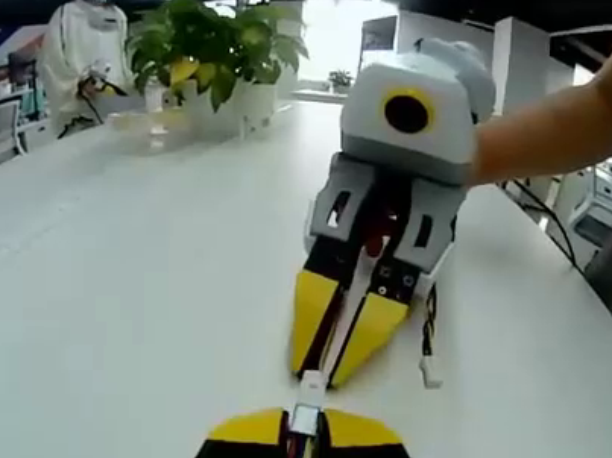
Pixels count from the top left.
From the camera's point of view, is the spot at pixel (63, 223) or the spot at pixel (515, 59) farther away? The spot at pixel (515, 59) is further.
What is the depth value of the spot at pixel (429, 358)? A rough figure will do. 15cm or so.
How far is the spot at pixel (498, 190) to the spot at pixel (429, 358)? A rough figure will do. approx 46cm
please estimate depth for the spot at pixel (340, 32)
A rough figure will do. Roughly 473cm from the viewpoint.
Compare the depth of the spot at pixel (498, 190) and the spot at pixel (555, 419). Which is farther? That's the spot at pixel (498, 190).
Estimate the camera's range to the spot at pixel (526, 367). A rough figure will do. That's 15cm.
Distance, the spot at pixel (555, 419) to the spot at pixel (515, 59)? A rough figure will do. Approximately 543cm.
